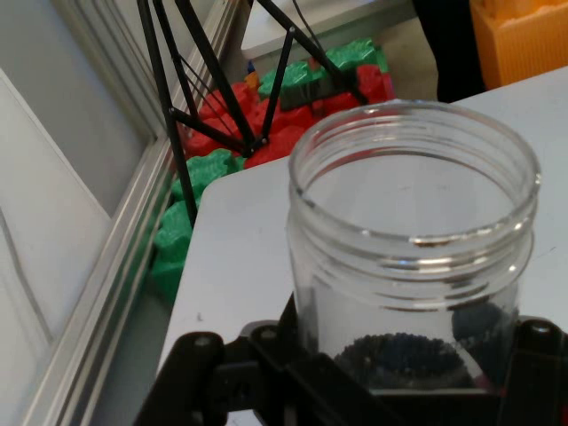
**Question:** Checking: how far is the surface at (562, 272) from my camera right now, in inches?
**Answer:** 18.5 inches

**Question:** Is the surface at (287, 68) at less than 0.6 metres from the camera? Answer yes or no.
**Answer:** no

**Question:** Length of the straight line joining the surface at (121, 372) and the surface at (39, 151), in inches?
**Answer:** 13.4 inches

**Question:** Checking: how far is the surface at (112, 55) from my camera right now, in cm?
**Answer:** 100.6 centimetres

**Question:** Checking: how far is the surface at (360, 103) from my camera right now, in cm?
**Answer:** 90.4 centimetres

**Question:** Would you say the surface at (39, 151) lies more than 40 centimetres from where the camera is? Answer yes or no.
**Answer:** yes

